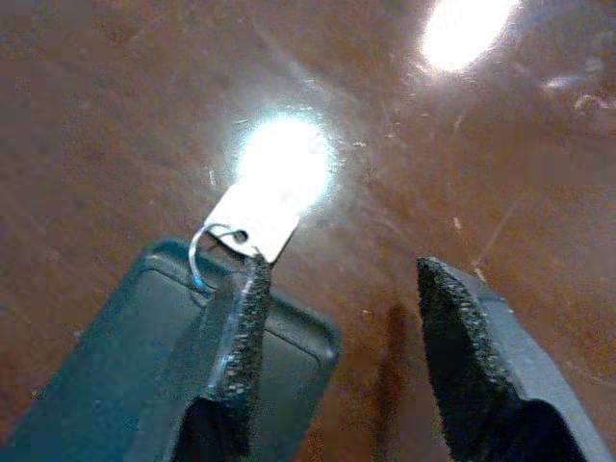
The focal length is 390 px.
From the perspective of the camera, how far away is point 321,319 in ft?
0.364

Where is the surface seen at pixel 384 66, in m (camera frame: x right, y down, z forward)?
(0.029, -0.060, 0.145)

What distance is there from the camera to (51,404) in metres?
0.094

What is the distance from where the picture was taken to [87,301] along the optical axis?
0.340ft

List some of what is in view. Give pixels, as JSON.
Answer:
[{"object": "thin ring", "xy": [207, 252]}]

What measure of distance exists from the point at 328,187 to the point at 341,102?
0.034m

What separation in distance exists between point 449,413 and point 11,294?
0.370 ft

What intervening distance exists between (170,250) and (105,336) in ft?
0.091

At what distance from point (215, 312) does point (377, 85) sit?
0.103m

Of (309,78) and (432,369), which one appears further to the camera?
(309,78)

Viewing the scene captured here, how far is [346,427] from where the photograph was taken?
0.333 feet

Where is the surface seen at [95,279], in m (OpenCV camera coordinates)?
(-0.058, 0.015, 0.106)

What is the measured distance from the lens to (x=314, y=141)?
13.4 cm

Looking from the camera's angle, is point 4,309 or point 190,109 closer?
point 4,309

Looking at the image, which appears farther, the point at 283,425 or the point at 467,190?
the point at 467,190

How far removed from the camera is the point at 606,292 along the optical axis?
122mm

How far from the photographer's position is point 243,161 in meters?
0.127

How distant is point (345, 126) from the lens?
13.7 cm
